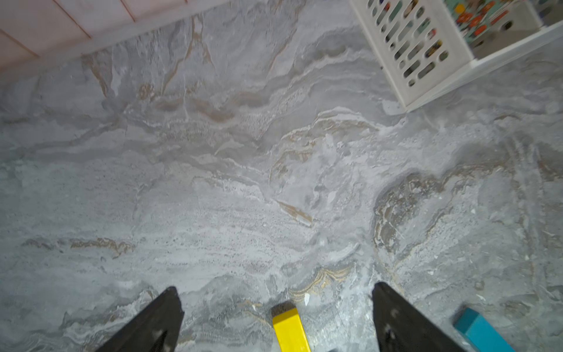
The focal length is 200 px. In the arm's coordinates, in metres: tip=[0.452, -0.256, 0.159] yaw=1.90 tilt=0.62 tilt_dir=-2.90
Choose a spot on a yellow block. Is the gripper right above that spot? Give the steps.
Yellow block: at (288, 326)
Spot straight below the gripper: (269, 243)
Error right in the image ≈ 0.020 m
Error up in the image ≈ -0.079 m
Image right, in the arm's axes = (cos(yaw), sin(yaw)) = (cos(1.90), sin(1.90)) = (-0.323, 0.946)
Image up, in the arm's axes = (-sin(yaw), cos(yaw)) = (-0.946, -0.323)
Move = error right * image right + error up * image up = 0.020 * (-0.323, 0.946) + (-0.079) * (-0.946, -0.323) = (0.068, 0.044) m
New position = tip + move = (0.452, -0.256) + (0.068, 0.044) = (0.520, -0.212) m
Distance to move = sqrt(0.068^2 + 0.044^2) = 0.081 m
Lined up (within 0.02 m)? 0.081 >= 0.02, so no
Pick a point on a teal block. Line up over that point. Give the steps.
Teal block: at (476, 329)
Spot straight below the gripper: (269, 243)
Error right in the image ≈ 0.236 m
Error up in the image ≈ -0.090 m
Image right, in the arm's axes = (cos(yaw), sin(yaw)) = (cos(1.90), sin(1.90)) = (-0.323, 0.946)
Image up, in the arm's axes = (-sin(yaw), cos(yaw)) = (-0.946, -0.323)
Move = error right * image right + error up * image up = 0.236 * (-0.323, 0.946) + (-0.090) * (-0.946, -0.323) = (0.009, 0.252) m
New position = tip + move = (0.452, -0.256) + (0.009, 0.252) = (0.461, -0.004) m
Distance to move = sqrt(0.009^2 + 0.252^2) = 0.252 m
Already lined up (within 0.02 m)? 0.252 >= 0.02, so no
